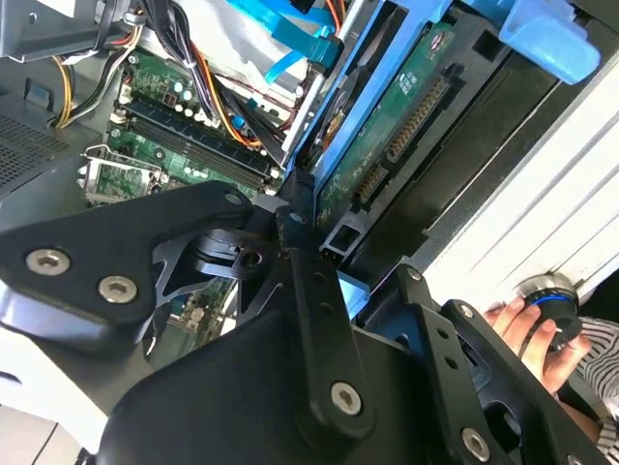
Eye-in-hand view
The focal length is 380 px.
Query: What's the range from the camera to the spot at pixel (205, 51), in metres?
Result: 0.335
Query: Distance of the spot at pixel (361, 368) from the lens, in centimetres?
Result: 7.3
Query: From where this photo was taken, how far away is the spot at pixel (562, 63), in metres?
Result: 0.087
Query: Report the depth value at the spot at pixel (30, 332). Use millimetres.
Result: 64
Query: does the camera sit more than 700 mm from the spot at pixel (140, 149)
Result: no
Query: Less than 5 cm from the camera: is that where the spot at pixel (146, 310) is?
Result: no
